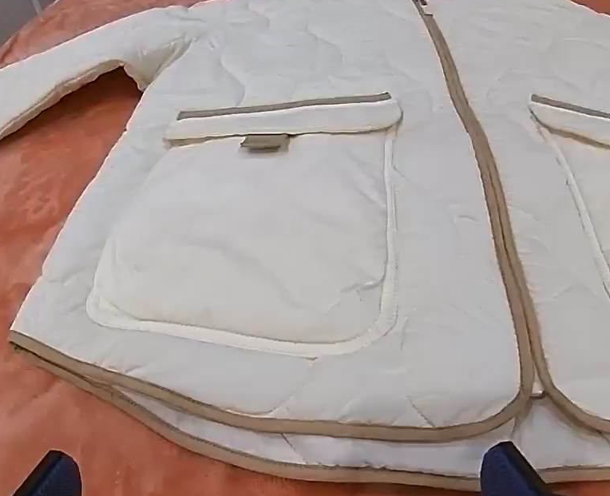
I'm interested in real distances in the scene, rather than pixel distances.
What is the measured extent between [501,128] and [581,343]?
178 millimetres

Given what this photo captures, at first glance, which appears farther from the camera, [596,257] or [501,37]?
[501,37]

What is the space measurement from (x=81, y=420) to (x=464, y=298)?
7.90 inches

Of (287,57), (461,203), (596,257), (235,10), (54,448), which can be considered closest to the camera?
(54,448)

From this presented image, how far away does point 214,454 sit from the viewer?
0.661ft

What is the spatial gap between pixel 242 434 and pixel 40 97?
1.202ft

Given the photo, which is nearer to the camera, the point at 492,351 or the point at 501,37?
the point at 492,351

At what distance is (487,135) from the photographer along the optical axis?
0.320m

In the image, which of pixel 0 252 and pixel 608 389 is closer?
pixel 608 389

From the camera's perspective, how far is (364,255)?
25.0cm

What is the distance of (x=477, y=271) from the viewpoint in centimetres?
24.1

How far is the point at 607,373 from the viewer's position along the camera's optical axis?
19.2cm

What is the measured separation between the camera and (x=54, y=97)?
15.89 inches

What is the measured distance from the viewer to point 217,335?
8.86 inches

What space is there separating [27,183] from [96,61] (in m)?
0.128

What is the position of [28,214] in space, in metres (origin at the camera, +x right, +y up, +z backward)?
(-0.209, 0.031, -0.332)

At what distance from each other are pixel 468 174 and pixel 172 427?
22.3 centimetres

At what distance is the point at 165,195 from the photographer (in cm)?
29.7

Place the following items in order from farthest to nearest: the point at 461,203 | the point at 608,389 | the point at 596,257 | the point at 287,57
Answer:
the point at 287,57
the point at 461,203
the point at 596,257
the point at 608,389

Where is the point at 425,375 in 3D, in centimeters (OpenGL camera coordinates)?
(5.2, -5.4, -20.2)

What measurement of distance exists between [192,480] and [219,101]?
284mm

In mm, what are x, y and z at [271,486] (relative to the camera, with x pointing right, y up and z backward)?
(-14, -102, -194)

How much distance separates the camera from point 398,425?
0.189 m
